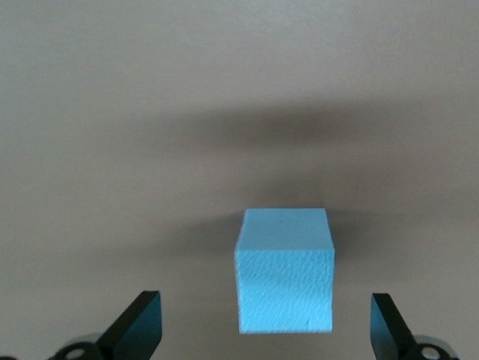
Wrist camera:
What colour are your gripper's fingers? Mostly black
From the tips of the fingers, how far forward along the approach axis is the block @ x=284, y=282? About 4.9 cm
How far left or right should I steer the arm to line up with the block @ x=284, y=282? 0.7 cm right
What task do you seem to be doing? Possibly picking up a blue block
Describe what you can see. A light blue, textured block sits on a plain greyish surface with soft shadows, between the two dark fingers of my gripper at the bottom of the view.
